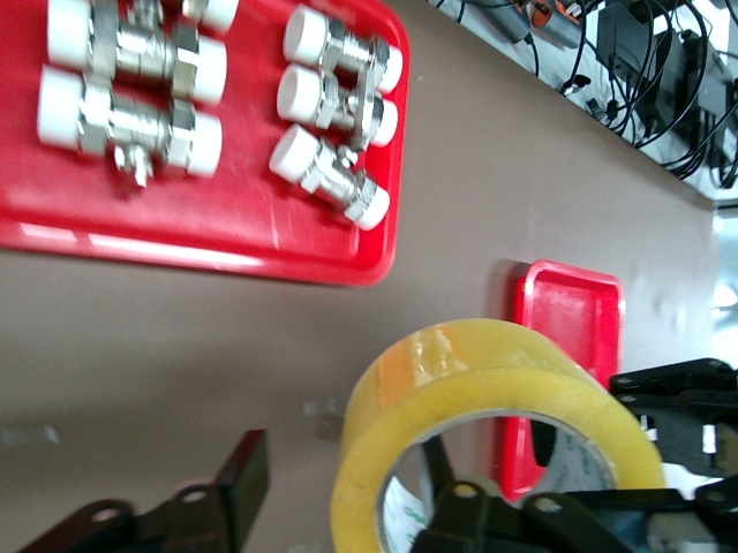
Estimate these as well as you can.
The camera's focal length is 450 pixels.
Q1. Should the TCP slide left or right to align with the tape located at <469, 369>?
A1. Right for the tape located at <469, 369>.

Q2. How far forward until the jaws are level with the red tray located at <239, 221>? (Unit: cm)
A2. Approx. 20.9 centimeters.

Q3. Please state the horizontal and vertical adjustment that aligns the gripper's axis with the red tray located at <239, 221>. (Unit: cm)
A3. It's 9.9 centimeters left and 9.3 centimeters up in the gripper's frame.

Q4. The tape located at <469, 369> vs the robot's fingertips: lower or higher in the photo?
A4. The tape located at <469, 369> is higher in the photo.

